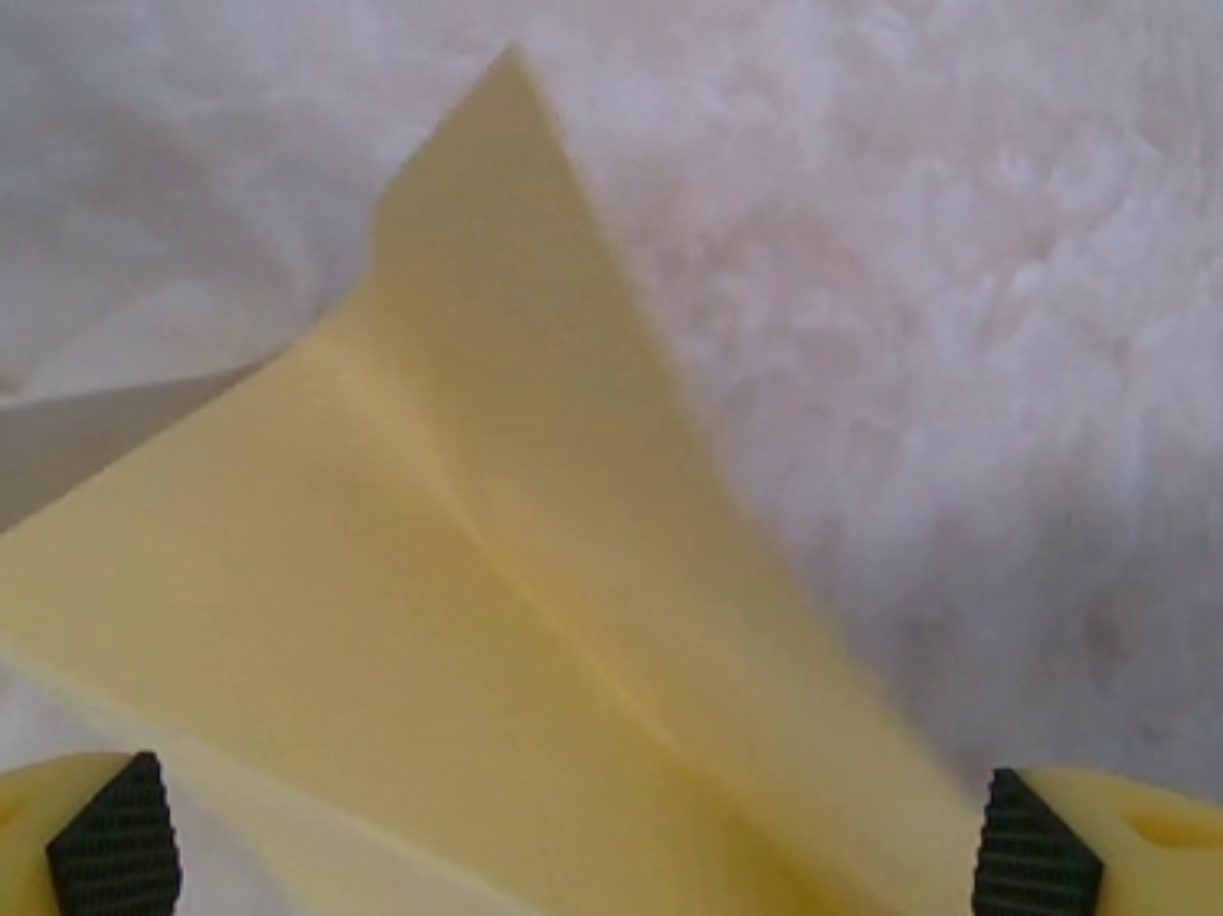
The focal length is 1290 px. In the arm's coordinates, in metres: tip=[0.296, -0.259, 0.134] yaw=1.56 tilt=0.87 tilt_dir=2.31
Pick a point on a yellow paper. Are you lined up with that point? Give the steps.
Yellow paper: pixel (433, 603)
Going straight down, the gripper lands at: (35, 652)
Error right in the picture ~ 0.060 m
Error up in the picture ~ 0.005 m
Picture right, in the arm's axes = (cos(yaw), sin(yaw)) = (cos(1.56), sin(1.56)) = (0.011, 1.000)
Picture up, in the arm's axes = (-sin(yaw), cos(yaw)) = (-1.000, 0.011)
Move = error right * picture right + error up * picture up = 0.060 * (0.011, 1.000) + 0.005 * (-1.000, 0.011) = (-0.004, 0.060) m
New position = tip + move = (0.296, -0.259) + (-0.004, 0.060) = (0.292, -0.199) m
Distance to move = sqrt((-0.004)**2 + 0.060**2) = 0.060 m
Lined up (within 0.02 m)? 0.060 >= 0.02, so no
